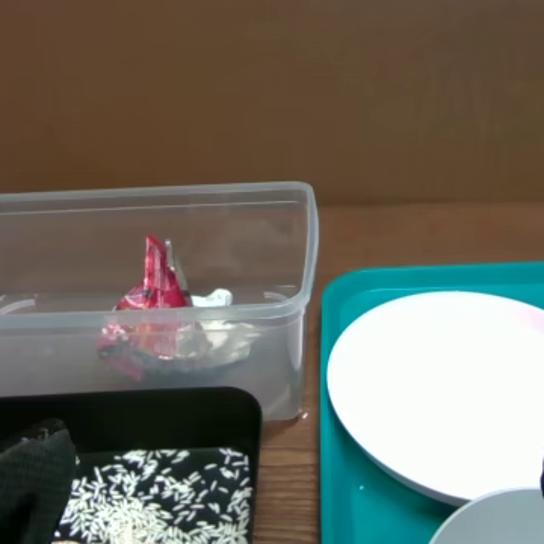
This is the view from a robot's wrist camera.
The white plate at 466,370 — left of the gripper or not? no
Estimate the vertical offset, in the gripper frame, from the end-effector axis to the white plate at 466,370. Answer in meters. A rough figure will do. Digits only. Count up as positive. -0.14
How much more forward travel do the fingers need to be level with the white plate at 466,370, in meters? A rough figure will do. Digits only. 0.20
